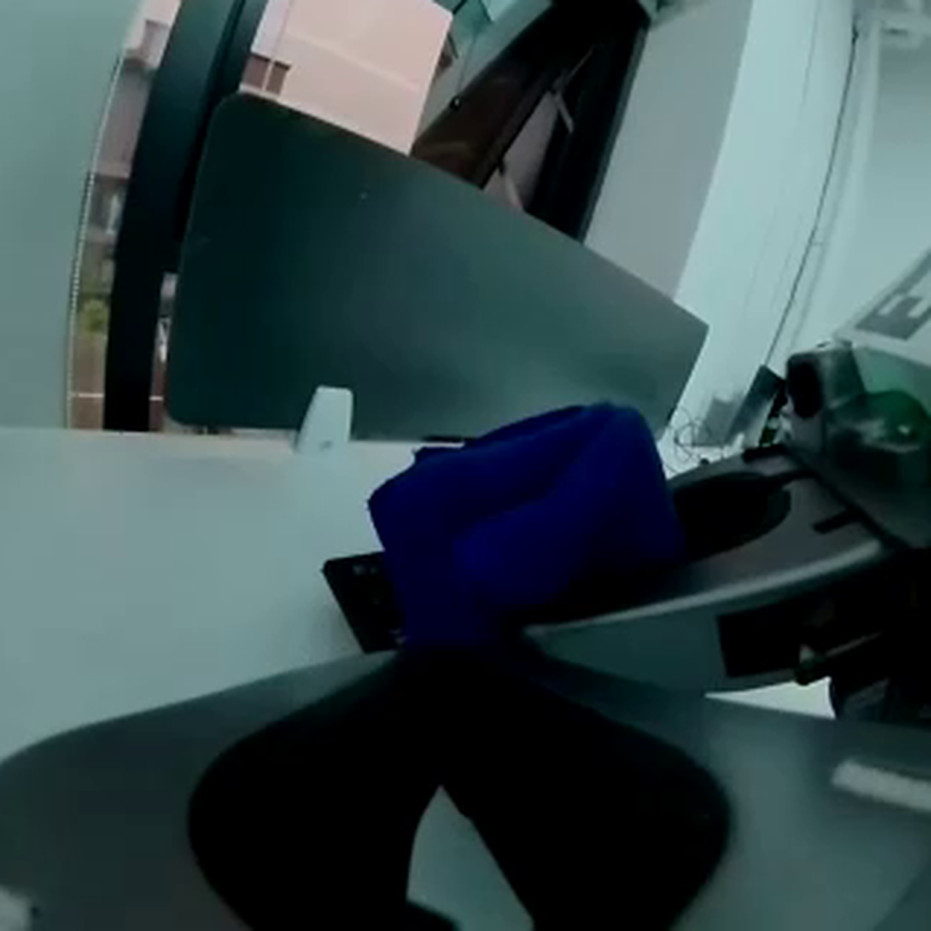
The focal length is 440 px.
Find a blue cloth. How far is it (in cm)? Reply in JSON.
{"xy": [553, 506], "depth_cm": 10.2}
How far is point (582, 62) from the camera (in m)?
0.81
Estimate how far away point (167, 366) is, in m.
0.27
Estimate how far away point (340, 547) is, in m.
0.27
